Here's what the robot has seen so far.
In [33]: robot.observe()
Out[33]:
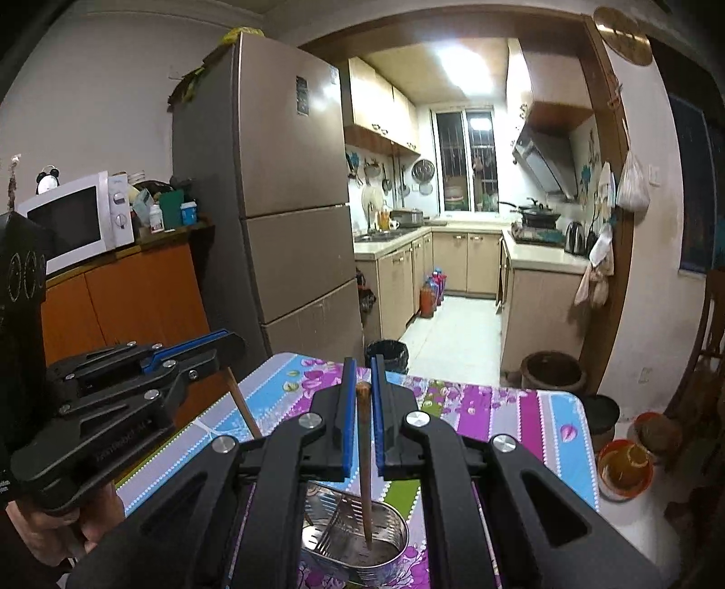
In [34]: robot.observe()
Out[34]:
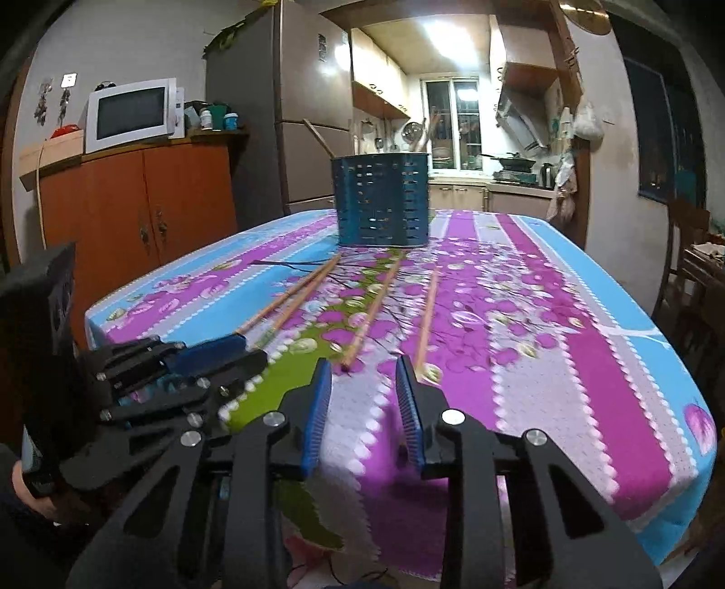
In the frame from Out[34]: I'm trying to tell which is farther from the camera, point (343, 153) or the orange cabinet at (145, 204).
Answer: Point (343, 153)
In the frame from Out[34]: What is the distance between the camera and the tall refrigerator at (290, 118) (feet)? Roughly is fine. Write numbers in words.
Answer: Three feet
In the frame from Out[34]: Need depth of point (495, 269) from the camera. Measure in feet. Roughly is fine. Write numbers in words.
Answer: One foot
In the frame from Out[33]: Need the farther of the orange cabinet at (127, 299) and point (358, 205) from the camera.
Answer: Point (358, 205)
